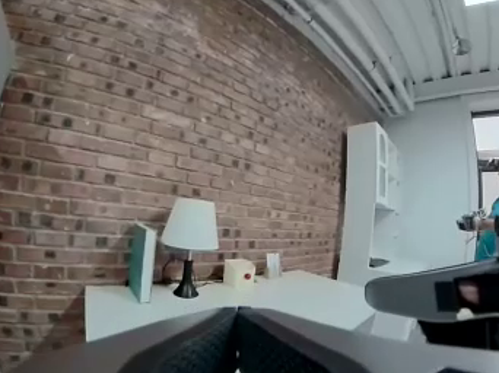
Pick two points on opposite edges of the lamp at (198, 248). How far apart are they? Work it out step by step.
Physical size ≈ 14.8 cm
Edge pixels: (174, 248), (218, 248)
Size in pixels = 218 − 174 = 44 px
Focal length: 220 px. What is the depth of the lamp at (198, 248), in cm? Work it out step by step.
Distance = focal length × physical size / size in pixels = 220 × 14.8 / 44 = 74.0 cm
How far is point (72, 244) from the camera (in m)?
0.649
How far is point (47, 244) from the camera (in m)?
0.597
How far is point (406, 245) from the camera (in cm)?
221.9
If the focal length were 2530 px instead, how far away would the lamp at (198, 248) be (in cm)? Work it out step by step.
Distance = focal length × physical size / size in pixels = 2530 × 14.8 / 44 = 851.0 cm
